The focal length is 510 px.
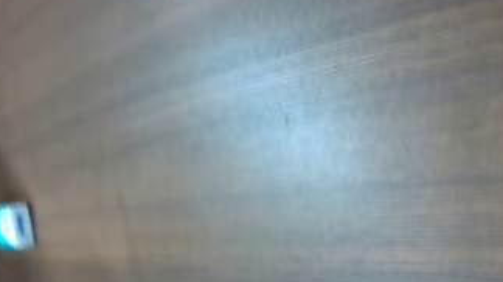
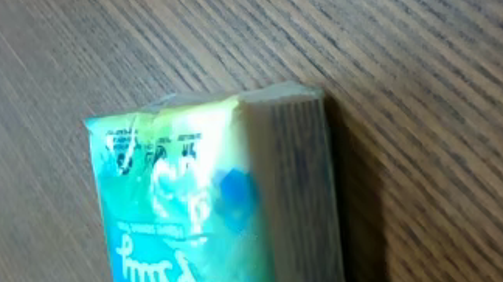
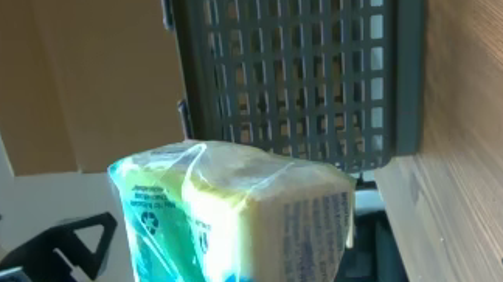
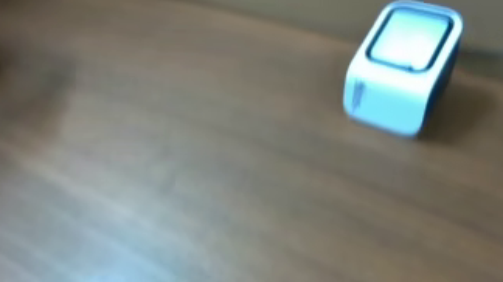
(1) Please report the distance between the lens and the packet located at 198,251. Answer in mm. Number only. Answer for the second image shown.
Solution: 85
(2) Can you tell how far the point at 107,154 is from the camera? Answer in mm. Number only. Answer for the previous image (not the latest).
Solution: 995
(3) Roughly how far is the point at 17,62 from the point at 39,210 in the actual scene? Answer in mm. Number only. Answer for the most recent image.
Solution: 314
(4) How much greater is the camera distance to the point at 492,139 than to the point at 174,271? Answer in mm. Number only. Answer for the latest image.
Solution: 73
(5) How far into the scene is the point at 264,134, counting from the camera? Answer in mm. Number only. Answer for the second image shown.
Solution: 81
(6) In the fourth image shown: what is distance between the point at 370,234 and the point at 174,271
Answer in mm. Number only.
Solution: 168
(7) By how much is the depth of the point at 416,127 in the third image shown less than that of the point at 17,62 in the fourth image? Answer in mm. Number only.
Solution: 117
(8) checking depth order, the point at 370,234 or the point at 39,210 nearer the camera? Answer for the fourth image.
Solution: point at 370,234
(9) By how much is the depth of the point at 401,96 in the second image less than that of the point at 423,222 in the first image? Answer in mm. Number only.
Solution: 208
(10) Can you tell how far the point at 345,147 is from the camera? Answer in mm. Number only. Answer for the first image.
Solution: 329
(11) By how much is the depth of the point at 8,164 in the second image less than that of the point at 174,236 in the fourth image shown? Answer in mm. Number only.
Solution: 250
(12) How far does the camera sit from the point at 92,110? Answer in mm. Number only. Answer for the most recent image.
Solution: 612
